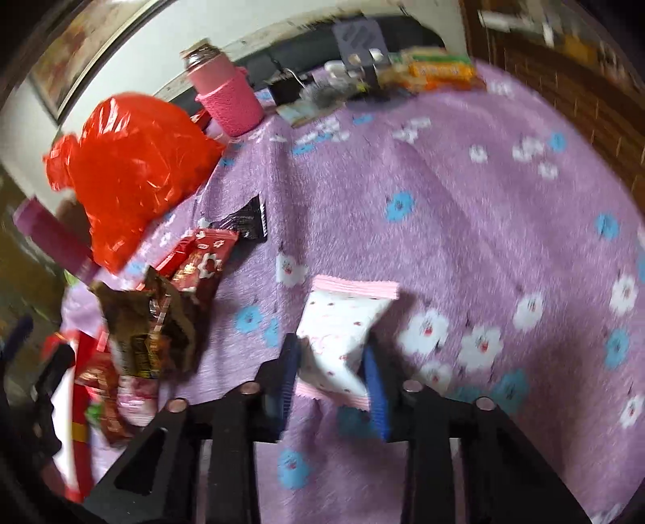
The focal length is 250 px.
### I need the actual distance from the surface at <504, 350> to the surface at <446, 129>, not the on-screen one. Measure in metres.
~0.200 m

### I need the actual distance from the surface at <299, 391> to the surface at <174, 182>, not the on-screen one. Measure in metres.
~0.286 m

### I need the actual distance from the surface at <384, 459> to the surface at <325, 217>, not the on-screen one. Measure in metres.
~0.161 m

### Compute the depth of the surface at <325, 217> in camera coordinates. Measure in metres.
~0.181 m

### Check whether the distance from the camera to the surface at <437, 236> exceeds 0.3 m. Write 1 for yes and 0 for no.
0

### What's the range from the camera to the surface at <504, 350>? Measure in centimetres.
~9.9 cm

